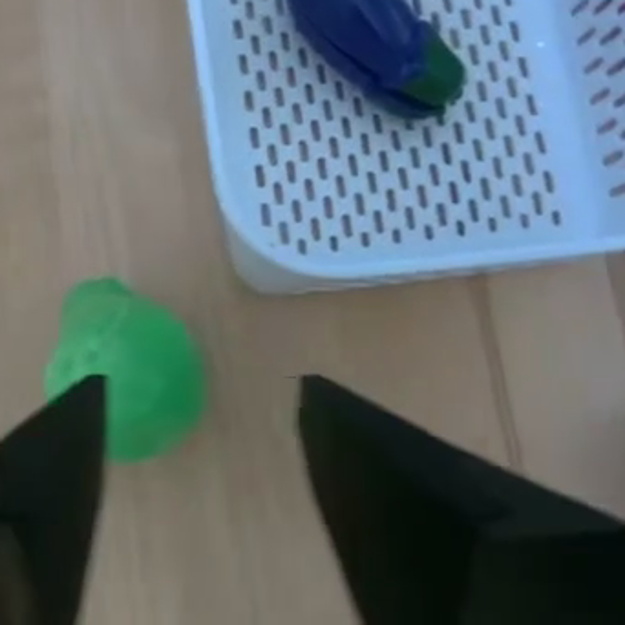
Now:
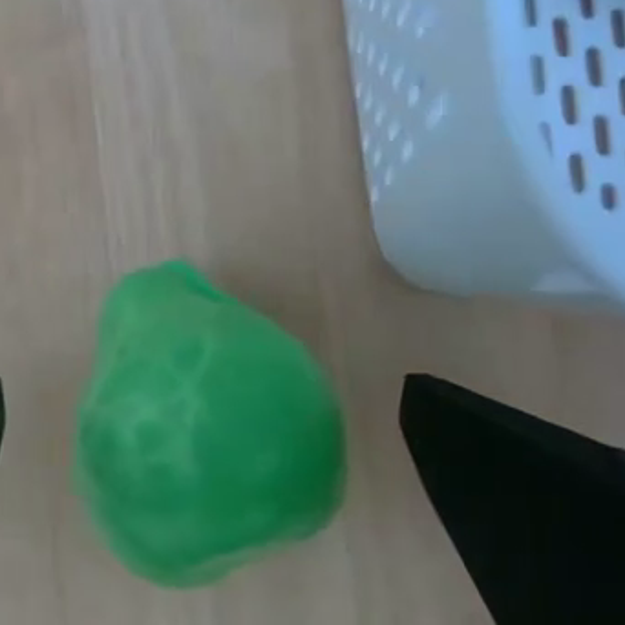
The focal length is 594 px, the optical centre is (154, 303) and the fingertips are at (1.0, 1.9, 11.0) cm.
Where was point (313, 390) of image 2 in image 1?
[186, 347]
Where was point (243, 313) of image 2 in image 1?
[146, 304]
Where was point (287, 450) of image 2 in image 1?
[168, 377]
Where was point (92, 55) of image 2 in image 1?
[53, 152]
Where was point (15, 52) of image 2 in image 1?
[4, 149]
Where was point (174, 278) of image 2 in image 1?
[104, 286]
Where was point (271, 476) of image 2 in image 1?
[162, 391]
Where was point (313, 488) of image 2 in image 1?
[188, 399]
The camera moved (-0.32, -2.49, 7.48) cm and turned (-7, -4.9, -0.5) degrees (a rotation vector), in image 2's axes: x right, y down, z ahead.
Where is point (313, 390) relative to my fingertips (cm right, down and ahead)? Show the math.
Same point in image 1: (186, 347)
Lens distortion: small
With the camera's turn undone = (186, 347) rotated by (7, 4.9, 0.5) degrees = (237, 275)
Shift in y = 275 - 390 = -115 px
Pixels from centre = 275 - 303 = -28 px
Depth = (focal length * move down - pixels from centre * move ahead) / shift = (594 * (-2.49) - (-28) * 7.48) / (-115) = (-1479.06 - (-209.44)) / (-115) = -1269.62 / (-115) = 11.0 cm
Right of the camera = (x - centre x) * depth / focal length = (313 - 154) * 11.0 / 594 = 2.9 cm
Down from the camera = (y - centre y) * depth / focal length = (390 - 303) * 11.0 / 594 = 1.6 cm
Offset = (right, down, depth) - fingertips = (2.9, 1.6, 11.0) - (1.0, 1.9, 11.0) = (1.9, -0.3, 0.0) cm
Between the fingers? yes
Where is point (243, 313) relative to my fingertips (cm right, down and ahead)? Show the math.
Same point in image 1: (146, 304)
Lens distortion: small
With the camera's turn undone = (146, 304) rotated by (7, 4.9, 0.5) degrees = (197, 231)
Shift in y = 231 - 313 = -82 px
Pixels from centre = 231 - 303 = -72 px
Depth = (focal length * move down - pixels from centre * move ahead) / shift = (594 * (-2.49) - (-72) * 7.48) / (-82) = (-1479.06 - (-538.56)) / (-82) = -940.5 / (-82) = 11.5 cm
Right of the camera = (x - centre x) * depth / focal length = (243 - 154) * 11.5 / 594 = 1.7 cm
Down from the camera = (y - centre y) * depth / focal length = (313 - 303) * 11.5 / 594 = 0.2 cm
Offset = (right, down, depth) - fingertips = (1.7, 0.2, 11.5) - (1.0, 1.9, 11.0) = (0.7, -1.7, 0.5) cm
Between the fingers? maybe
